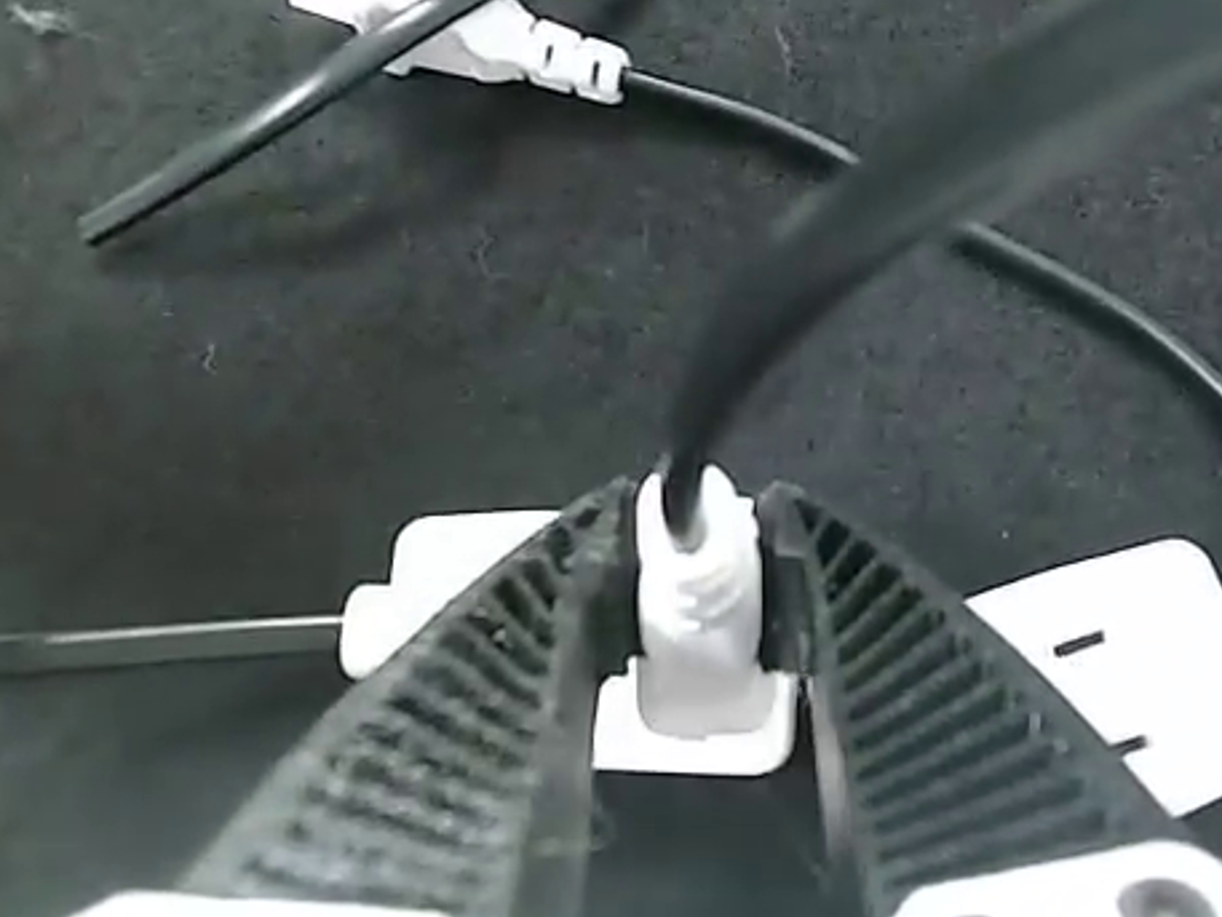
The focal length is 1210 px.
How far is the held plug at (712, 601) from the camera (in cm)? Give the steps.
Actual span: about 1.3 cm
Edge pixels: (636, 609), (761, 596)
Apparent span = sqrt((761 - 636)^2 + (609 - 596)^2) = 126 px
Distance from the camera = focal length * actual span / apparent span = 1210 * 1.3 / 126 = 12.5 cm
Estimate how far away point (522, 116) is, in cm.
18.3
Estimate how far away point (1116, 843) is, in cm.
8.4
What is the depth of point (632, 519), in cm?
12.8
